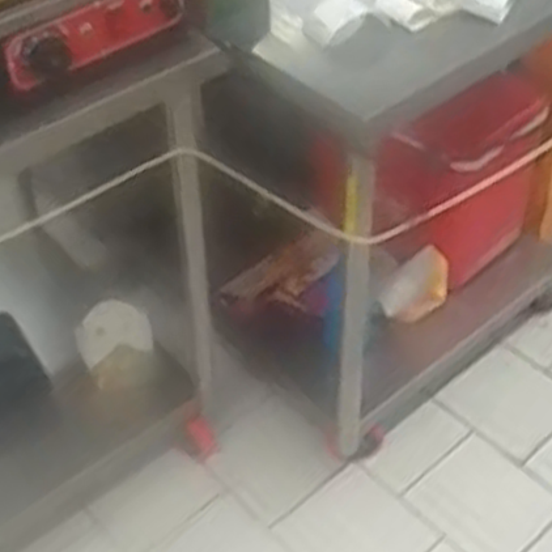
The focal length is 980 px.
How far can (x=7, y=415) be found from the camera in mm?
1661

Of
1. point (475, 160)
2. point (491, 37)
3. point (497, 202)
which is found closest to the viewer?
point (491, 37)

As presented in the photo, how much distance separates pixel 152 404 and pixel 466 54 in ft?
2.641

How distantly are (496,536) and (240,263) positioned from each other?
631 millimetres

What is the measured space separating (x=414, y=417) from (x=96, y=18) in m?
1.047

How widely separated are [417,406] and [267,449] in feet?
0.940

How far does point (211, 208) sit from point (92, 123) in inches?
22.76

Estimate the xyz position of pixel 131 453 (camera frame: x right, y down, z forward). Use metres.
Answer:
(-0.246, 0.299, 1.687)

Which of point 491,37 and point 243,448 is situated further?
point 243,448

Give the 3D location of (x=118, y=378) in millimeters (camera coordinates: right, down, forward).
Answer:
(-267, 173, 1672)

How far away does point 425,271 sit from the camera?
1.761 m

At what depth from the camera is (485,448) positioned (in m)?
1.823

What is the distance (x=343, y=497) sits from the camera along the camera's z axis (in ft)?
5.638

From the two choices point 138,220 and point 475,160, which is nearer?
point 475,160

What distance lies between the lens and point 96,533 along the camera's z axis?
1.669 meters

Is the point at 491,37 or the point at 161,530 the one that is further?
the point at 161,530

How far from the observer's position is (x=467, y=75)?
1.256 meters

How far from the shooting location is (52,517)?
1.646 meters

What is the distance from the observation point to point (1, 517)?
1.593 metres

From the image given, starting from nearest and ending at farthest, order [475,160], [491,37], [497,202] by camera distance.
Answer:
[491,37] → [475,160] → [497,202]

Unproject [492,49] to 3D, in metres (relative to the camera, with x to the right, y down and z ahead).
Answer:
(0.282, -0.295, 1.266)

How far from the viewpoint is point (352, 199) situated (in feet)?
4.063

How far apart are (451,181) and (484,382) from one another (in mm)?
508
